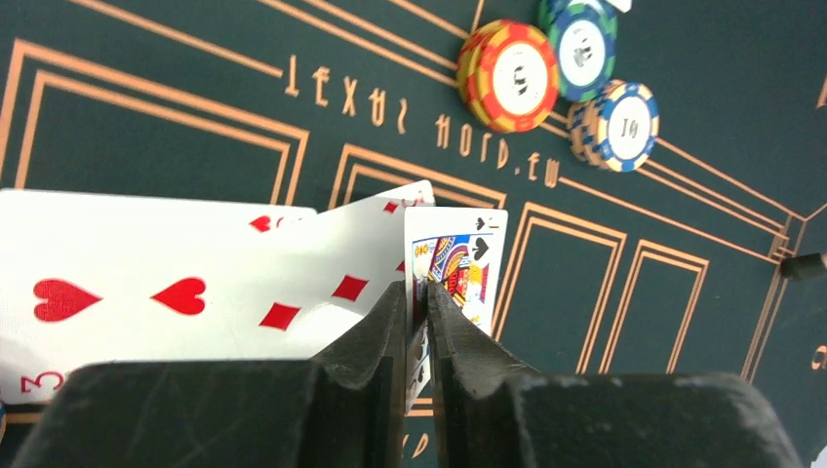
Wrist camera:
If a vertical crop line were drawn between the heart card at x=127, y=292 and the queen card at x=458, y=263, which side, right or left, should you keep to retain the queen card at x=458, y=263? right
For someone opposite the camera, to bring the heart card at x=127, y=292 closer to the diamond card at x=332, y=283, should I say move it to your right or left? left
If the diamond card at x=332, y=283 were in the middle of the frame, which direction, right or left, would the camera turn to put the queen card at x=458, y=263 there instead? right
